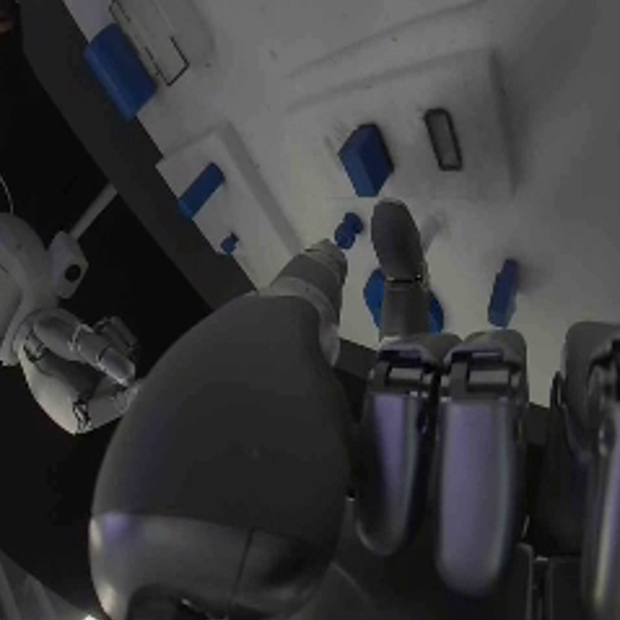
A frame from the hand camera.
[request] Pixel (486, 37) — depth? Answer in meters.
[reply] 0.098 m
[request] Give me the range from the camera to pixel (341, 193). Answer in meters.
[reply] 0.201 m
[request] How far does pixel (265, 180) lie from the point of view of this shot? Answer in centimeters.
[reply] 25.7 cm
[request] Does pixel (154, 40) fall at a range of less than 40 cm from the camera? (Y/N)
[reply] Y
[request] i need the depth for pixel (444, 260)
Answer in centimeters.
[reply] 19.4 cm
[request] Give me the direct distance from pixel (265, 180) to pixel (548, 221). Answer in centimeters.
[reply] 19.4 cm
